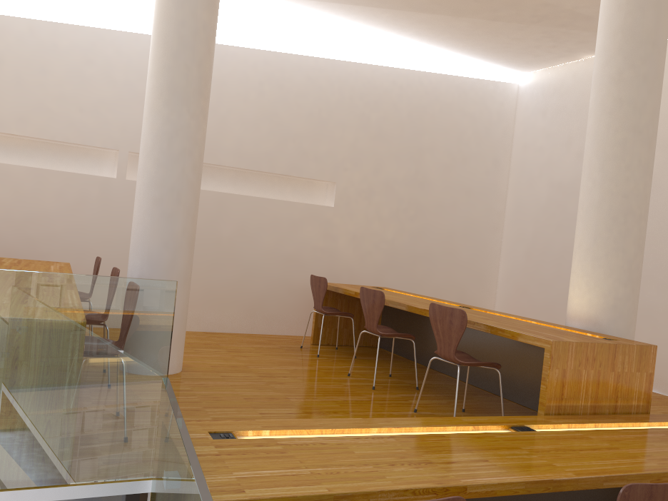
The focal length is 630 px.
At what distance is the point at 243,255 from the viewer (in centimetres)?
632

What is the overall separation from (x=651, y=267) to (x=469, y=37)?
9.28 ft

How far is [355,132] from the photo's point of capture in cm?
675

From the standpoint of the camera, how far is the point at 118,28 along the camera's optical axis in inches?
231

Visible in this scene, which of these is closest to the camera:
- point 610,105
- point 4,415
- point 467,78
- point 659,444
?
point 4,415

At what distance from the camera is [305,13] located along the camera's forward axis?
20.6 feet

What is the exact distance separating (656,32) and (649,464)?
9.08 feet

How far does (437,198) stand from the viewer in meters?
7.20

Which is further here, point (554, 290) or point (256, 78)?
point (554, 290)

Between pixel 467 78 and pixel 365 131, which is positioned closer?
pixel 365 131

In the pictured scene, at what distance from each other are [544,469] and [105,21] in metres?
5.36

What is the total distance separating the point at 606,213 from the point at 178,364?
2977 mm

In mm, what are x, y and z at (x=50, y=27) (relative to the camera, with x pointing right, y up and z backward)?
(-2482, 1952, -5520)

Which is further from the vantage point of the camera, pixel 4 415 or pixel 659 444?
pixel 659 444

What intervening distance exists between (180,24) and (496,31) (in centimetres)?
331

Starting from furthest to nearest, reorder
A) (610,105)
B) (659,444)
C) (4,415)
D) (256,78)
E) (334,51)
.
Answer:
(334,51) → (256,78) → (610,105) → (659,444) → (4,415)

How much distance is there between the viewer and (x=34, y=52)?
18.0 feet

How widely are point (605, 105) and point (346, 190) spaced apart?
312 cm

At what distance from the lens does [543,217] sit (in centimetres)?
700

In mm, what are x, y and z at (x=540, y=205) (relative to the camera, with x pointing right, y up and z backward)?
(2294, 495, -7054)

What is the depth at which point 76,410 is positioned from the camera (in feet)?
7.53

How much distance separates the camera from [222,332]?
6273mm

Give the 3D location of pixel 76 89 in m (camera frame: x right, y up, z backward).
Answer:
(-2.30, 1.44, -5.63)
